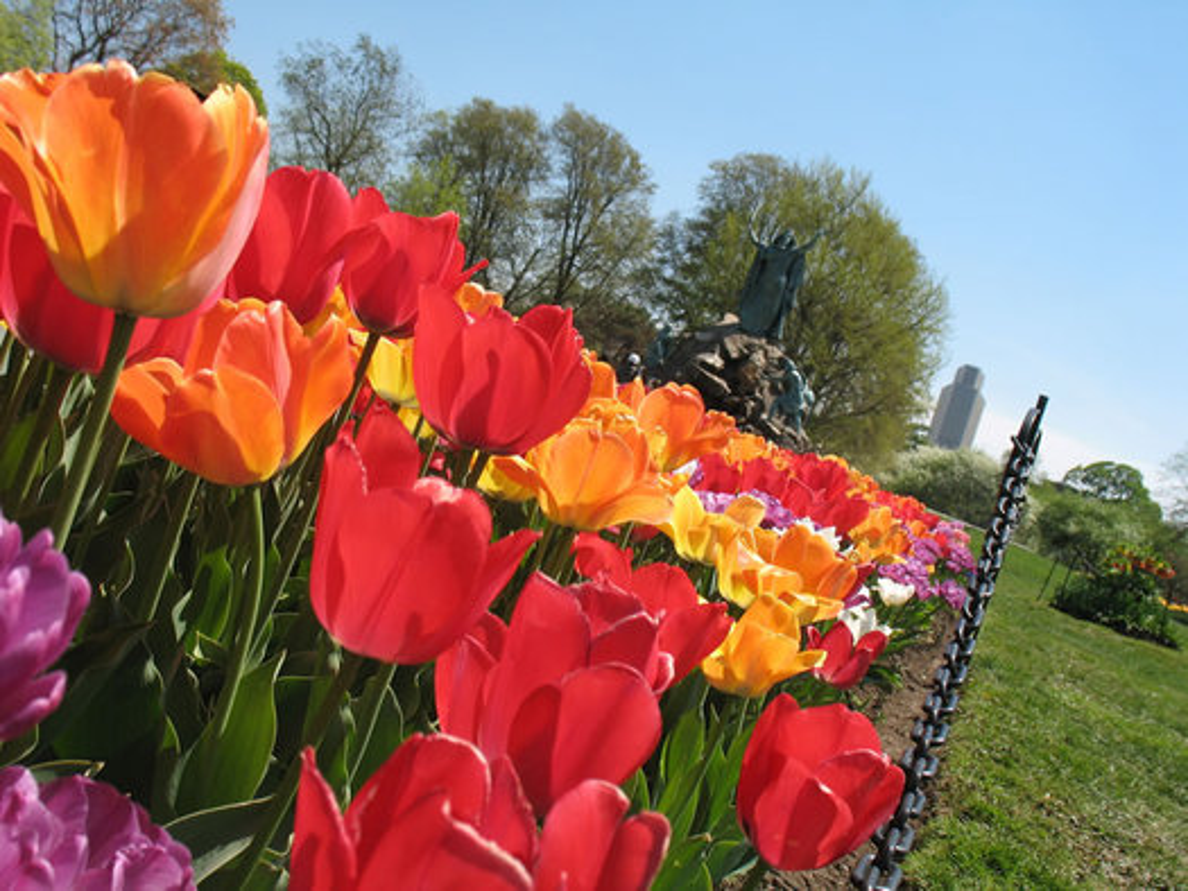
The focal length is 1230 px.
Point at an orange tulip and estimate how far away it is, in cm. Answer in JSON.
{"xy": [238, 392], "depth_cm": 40.5}
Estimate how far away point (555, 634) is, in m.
0.357
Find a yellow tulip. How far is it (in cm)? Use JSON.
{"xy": [591, 476], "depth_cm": 59.2}
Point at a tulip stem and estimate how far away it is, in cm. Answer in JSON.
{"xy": [245, 613], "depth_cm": 40.7}
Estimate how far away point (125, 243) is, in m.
0.364
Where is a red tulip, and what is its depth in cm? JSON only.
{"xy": [401, 550], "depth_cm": 34.7}
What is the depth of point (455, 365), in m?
0.511
